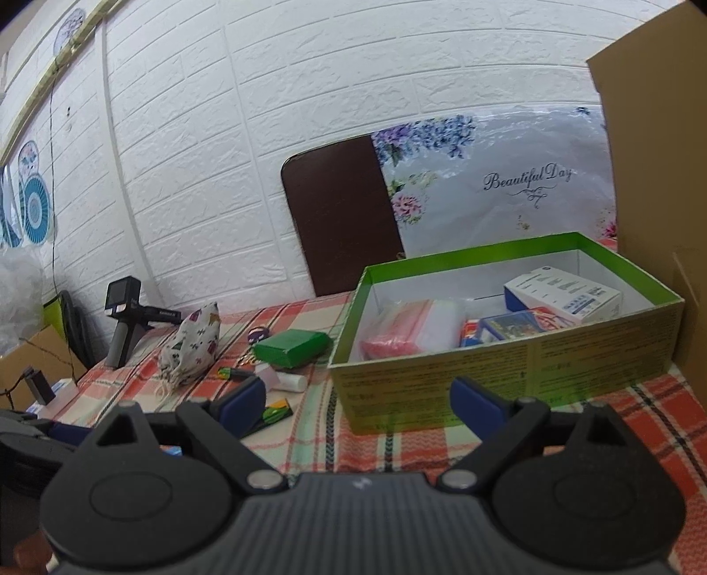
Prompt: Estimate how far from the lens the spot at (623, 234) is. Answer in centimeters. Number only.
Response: 27.3

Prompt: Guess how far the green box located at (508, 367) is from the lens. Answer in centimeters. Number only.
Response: 19.4

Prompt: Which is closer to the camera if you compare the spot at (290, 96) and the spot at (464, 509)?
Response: spot at (464, 509)

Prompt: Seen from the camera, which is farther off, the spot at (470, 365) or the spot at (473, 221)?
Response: spot at (473, 221)

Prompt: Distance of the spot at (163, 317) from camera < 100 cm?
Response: yes

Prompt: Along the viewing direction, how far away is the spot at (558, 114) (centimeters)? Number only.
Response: 41.6

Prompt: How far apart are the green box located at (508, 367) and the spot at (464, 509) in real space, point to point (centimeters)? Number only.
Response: 16.6

